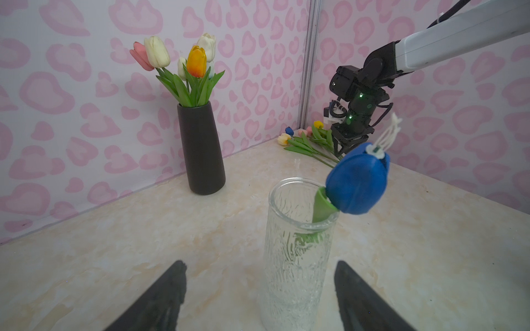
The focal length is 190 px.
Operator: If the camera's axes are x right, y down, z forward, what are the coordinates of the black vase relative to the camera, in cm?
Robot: (-12.8, -3.7, 42.2)
